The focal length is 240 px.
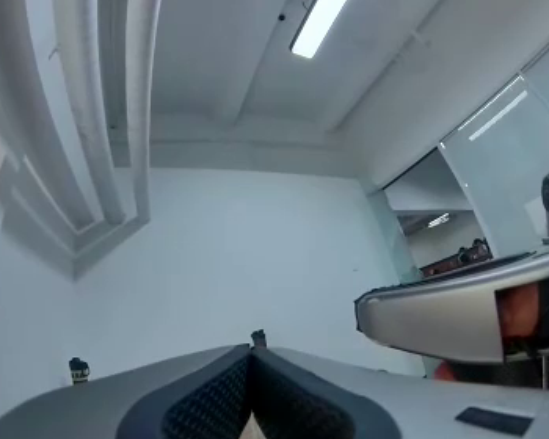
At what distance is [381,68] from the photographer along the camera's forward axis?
2639mm

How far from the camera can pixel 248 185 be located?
7.519ft

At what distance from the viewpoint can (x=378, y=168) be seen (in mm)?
3101

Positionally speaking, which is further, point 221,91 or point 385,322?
point 221,91

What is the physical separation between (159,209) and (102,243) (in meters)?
0.522

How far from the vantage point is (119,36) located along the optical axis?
4.881 ft

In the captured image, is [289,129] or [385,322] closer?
[385,322]

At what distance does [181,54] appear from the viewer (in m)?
1.864

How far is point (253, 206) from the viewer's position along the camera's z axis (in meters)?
2.197

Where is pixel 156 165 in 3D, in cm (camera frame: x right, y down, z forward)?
(-110.3, -51.6, 203.1)

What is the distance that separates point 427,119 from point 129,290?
3.369 meters

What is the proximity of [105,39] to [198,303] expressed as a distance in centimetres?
231.5

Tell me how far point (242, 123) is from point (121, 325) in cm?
250.9

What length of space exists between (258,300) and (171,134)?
6.201ft

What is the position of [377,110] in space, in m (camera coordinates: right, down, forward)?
(1.413, -1.484, 2.975)

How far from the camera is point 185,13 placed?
1534 mm

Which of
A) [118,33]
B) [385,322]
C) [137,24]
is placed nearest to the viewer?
[385,322]

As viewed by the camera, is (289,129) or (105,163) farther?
(289,129)

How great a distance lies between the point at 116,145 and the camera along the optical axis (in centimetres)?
197.5

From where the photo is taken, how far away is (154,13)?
1.794 feet

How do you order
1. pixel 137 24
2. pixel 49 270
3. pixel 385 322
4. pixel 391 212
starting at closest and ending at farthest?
pixel 385 322, pixel 137 24, pixel 49 270, pixel 391 212

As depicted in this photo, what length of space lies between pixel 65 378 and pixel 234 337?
1.120 m

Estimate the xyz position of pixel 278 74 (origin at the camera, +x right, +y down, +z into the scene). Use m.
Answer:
(0.065, -1.653, 2.465)
